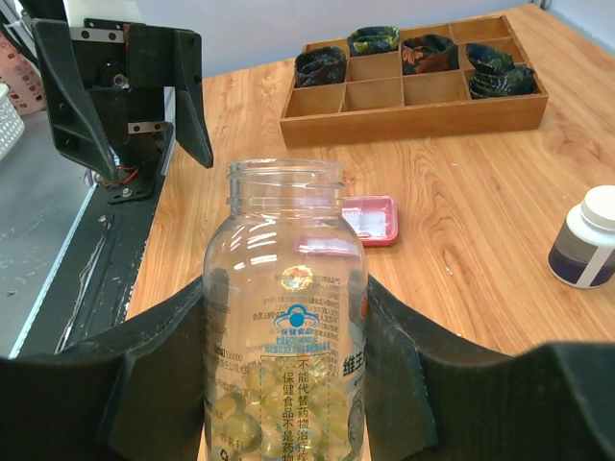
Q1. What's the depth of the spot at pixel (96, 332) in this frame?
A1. It's 40.7cm away.

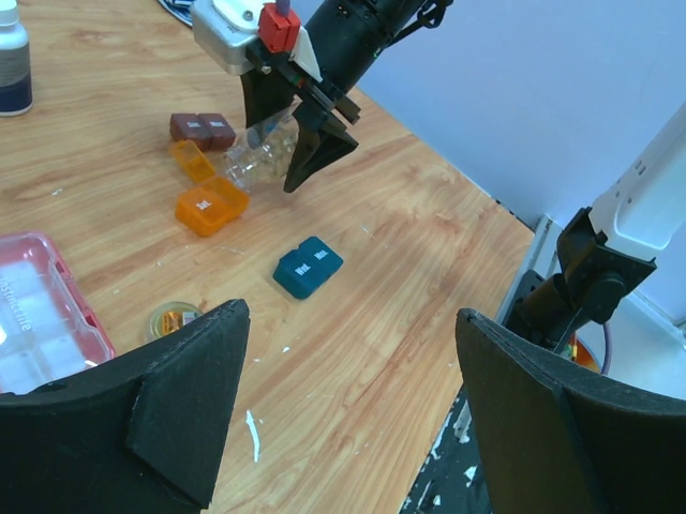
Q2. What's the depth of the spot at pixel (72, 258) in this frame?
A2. It's 29.6cm away.

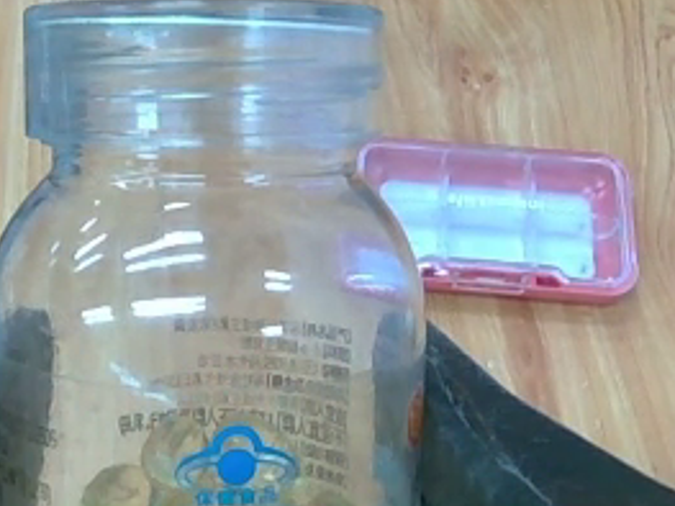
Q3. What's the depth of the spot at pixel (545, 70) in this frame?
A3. It's 47.7cm away.

